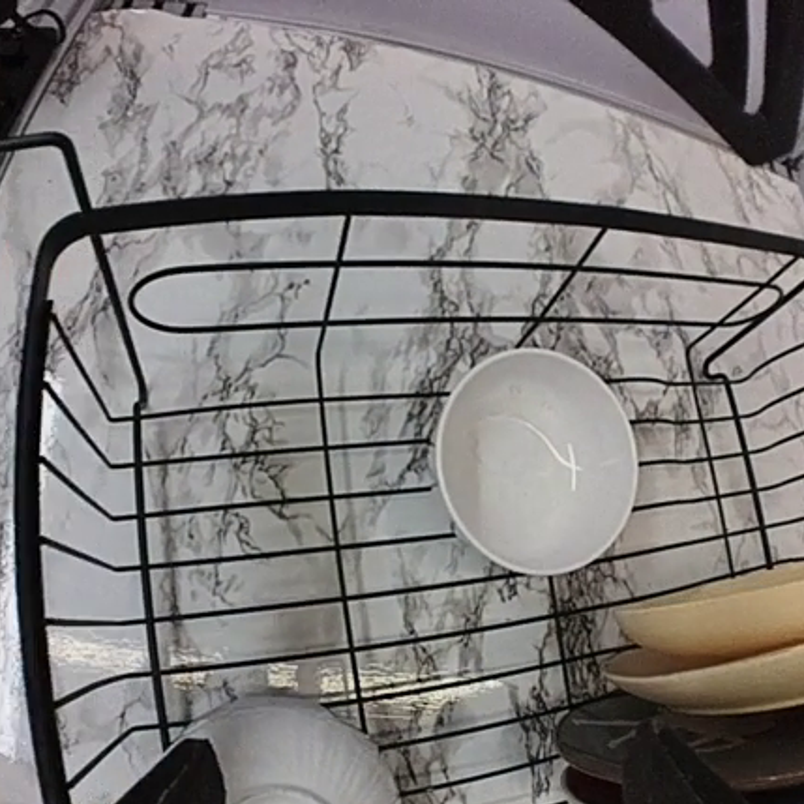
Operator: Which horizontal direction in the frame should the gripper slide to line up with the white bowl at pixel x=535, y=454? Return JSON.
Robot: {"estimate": "right"}
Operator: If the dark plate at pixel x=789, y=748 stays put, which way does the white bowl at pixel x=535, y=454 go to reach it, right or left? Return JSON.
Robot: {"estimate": "right"}
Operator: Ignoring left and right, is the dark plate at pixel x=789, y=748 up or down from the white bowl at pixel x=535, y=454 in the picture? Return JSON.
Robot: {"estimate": "down"}
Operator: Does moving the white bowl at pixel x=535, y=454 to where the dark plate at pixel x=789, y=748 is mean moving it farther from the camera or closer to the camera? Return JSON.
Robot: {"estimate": "closer"}
